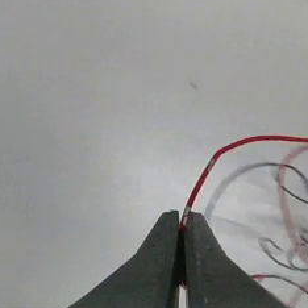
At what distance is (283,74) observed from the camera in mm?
405

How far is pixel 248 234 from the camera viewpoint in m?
0.40

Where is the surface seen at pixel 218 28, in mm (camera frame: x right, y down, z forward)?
(49, -97, 399)

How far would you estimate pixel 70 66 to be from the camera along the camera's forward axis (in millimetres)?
387

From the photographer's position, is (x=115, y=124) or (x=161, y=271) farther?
(x=115, y=124)

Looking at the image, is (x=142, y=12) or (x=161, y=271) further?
(x=142, y=12)

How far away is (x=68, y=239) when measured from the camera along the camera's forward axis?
0.39m

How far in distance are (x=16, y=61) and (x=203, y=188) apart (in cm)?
17.0

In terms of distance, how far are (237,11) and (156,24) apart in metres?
0.07

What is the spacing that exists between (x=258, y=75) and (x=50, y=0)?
16.8cm

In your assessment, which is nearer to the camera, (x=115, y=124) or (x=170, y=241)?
(x=170, y=241)

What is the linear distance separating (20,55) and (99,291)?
324 mm

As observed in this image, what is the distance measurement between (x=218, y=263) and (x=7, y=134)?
31.0 cm

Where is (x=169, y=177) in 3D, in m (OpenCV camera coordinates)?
(0.009, 0.019, 0.395)

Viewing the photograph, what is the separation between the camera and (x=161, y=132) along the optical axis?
1.294ft

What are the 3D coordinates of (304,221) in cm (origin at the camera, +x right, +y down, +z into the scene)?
(12.0, 5.6, 40.8)

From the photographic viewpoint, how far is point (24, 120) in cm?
38.4

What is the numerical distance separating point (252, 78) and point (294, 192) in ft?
0.32

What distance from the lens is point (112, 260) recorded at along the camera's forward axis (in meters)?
0.39

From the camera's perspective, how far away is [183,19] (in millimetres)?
396

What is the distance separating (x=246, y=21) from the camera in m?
0.40
